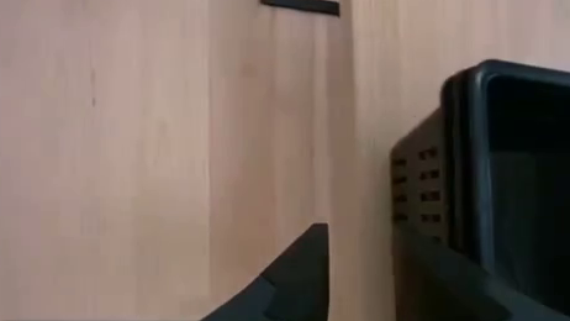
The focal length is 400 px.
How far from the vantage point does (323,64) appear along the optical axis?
1.088ft

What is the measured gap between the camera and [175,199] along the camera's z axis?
280mm

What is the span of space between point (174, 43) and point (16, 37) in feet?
0.307

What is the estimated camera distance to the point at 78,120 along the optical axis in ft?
0.879

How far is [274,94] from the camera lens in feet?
1.030

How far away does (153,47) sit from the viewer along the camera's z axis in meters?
0.290

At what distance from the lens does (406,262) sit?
0.284 feet

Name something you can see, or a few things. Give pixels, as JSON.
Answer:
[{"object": "black basket", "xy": [539, 206]}]

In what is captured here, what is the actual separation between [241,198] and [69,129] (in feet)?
0.390

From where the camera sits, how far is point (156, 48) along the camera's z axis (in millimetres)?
290

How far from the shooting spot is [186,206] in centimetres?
28.2

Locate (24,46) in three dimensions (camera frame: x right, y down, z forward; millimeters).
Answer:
(-162, -71, 264)

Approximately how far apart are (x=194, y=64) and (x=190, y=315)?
176 millimetres

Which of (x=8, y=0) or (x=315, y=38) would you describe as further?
(x=315, y=38)

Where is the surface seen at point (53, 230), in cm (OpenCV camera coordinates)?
(-14.2, 4.3, 25.5)

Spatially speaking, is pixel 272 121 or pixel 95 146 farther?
pixel 272 121

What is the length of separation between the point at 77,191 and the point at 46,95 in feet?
0.208

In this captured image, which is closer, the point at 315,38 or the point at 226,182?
the point at 226,182
